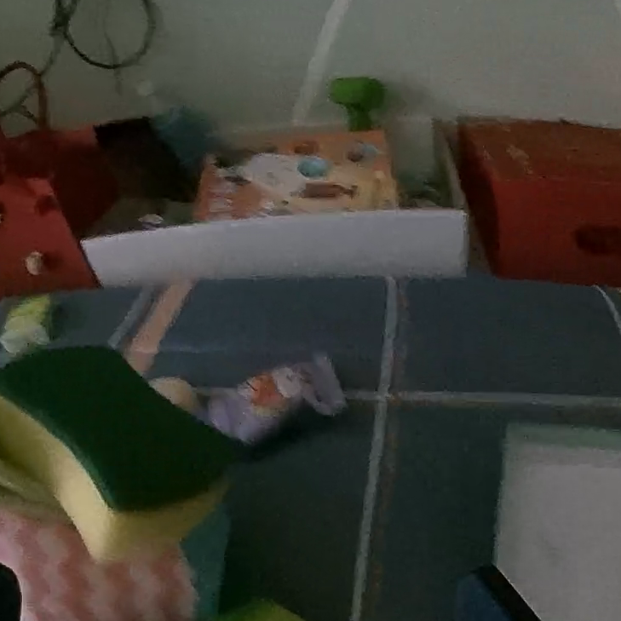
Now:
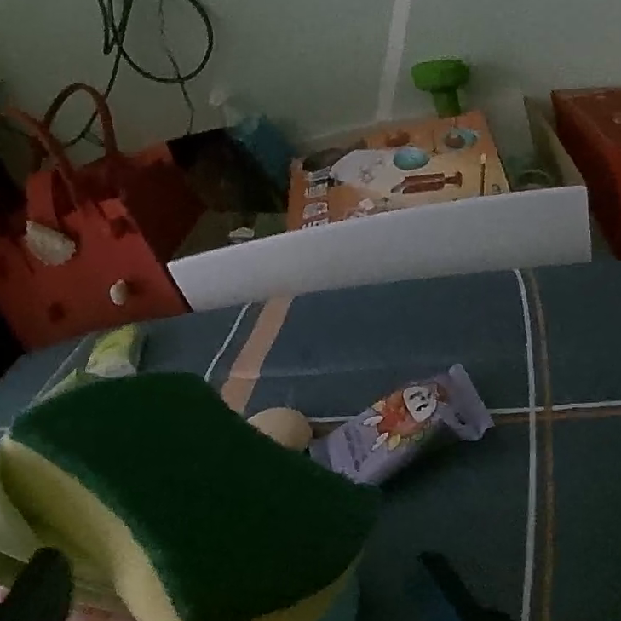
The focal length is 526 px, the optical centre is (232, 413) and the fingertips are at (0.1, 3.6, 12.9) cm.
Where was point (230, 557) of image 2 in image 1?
[136, 471]
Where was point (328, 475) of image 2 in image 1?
[209, 429]
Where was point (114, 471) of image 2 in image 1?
[58, 413]
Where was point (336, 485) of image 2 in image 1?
[215, 434]
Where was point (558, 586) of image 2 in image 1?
[390, 533]
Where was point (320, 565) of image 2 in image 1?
[202, 477]
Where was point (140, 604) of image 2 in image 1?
[74, 504]
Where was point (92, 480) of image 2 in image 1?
[38, 413]
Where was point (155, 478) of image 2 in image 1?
[86, 419]
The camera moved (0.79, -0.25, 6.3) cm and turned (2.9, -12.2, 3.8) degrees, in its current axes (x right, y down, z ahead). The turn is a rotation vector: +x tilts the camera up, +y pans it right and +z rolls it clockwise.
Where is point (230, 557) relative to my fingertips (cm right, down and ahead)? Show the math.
Match in image 1: (136, 471)
Lens distortion: small
Without the rotation = (136, 471) rotated by (-2.9, 12.2, -3.8) degrees = (254, 500)
Parallax in y = 500 - 557 = -57 px
Pixels from centre = 500 - 413 = 87 px
Depth = (focal length * move down - pixels from centre * move ahead) / parallax = (526 * (-0.25) - 87 * 6.3) / (-57) = (-131.5 - 548.1) / (-57) = -679.6 / (-57) = 11.9 cm
Right of the camera ~ -0.1 cm
Down from the camera ~ 3.4 cm
Offset = (right, down, depth) - fingertips = (-0.1, 3.4, 11.9) - (0.1, 3.6, 12.9) = (-0.2, -0.2, -1.0) cm
If I closed now, would that point be between the fingertips? yes
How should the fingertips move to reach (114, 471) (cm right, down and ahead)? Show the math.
Match in image 1: (58, 413)
Lens distortion: too large to triangulate
Depth ~ 13.0 cm
Right of the camera = (x - centre x) * depth / focal length = (114 - 232) * 13.0 / 526 = -2.9 cm
Down from the camera = (y - centre y) * depth / focal length = (471 - 413) * 13.0 / 526 = 1.4 cm
Offset = (right, down, depth) - fingertips = (-2.9, 1.4, 13.0) - (0.1, 3.6, 12.9) = (-3.0, -2.2, 0.1) cm
If I closed now, would that point be between the fingertips? no
